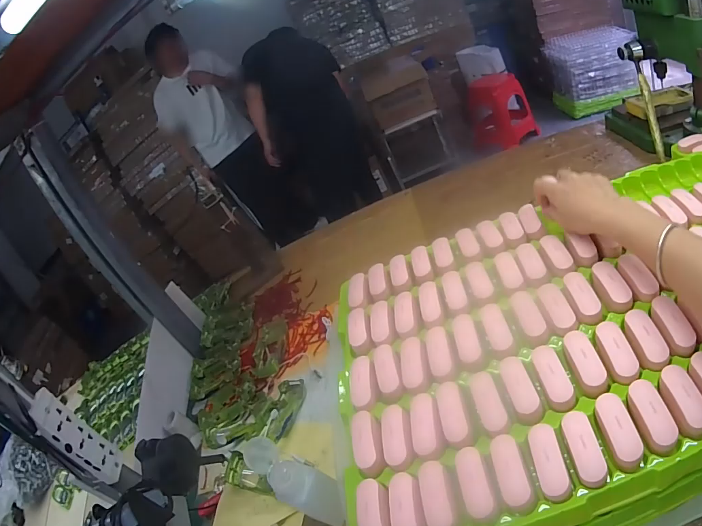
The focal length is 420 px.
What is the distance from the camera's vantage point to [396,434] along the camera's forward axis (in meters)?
0.355

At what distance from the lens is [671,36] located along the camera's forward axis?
51.8 centimetres

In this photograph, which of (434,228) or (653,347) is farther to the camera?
(434,228)

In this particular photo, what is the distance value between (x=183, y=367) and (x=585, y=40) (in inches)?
120.36

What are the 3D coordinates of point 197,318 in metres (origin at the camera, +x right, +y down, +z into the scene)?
(-0.355, 0.113, 0.905)

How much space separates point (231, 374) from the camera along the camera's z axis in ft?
2.462

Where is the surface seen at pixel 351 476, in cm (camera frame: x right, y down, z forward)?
(-0.9, 19.6, 35.7)

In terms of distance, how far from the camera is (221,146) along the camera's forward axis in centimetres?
237.6

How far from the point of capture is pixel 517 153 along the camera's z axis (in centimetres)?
89.8

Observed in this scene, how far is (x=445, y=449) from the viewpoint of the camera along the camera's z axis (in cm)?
32.4

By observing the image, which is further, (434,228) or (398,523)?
(434,228)

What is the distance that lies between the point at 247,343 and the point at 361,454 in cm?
49.2

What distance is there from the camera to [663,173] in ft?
1.496

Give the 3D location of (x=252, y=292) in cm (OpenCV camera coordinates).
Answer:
(-23.1, 6.2, 95.5)

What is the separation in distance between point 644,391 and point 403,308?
27.6 centimetres

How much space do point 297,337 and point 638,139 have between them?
30.71 inches

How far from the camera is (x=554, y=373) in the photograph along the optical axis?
31.1 centimetres

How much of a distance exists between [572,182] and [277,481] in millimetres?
461

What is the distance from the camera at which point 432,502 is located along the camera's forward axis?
29.0cm

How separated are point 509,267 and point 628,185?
23.0 centimetres
